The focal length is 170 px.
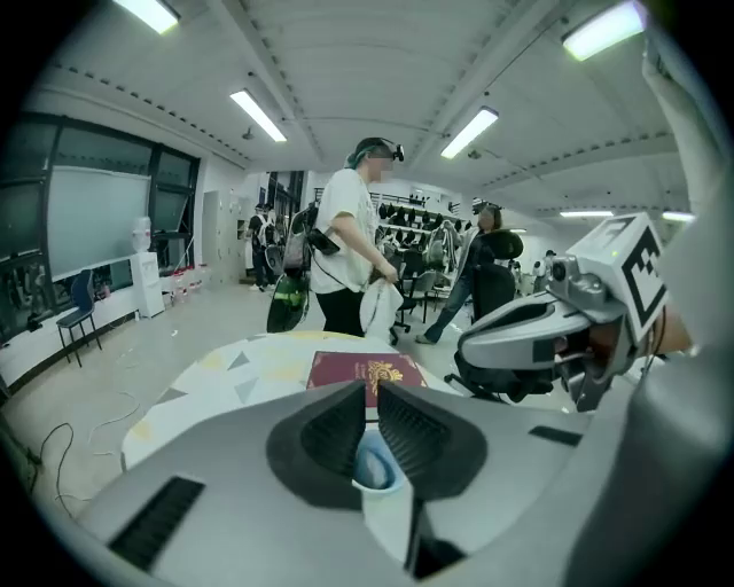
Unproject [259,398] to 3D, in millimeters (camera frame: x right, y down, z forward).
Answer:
(-195, 189, 259)

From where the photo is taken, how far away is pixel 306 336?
0.498 m

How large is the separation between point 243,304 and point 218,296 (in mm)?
645

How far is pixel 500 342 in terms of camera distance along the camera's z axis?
111 millimetres

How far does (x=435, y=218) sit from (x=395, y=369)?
3567mm

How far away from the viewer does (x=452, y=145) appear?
5.583 ft

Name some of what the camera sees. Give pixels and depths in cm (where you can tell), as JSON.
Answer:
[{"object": "cup", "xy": [373, 468]}, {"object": "booklet", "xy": [365, 370], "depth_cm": 32.4}]

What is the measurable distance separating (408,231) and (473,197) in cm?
198.8

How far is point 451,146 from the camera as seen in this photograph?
1.736m

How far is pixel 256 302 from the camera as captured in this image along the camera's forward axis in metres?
2.526

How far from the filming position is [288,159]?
306.5cm

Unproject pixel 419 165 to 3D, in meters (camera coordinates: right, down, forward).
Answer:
(1.120, -2.779, 3.096)

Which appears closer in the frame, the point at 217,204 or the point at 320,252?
the point at 320,252

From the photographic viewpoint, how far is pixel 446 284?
321.0 centimetres

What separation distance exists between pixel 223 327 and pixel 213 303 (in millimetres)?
879

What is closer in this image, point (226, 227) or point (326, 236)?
point (326, 236)

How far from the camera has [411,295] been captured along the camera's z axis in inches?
82.36

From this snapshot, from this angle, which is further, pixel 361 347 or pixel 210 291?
pixel 210 291
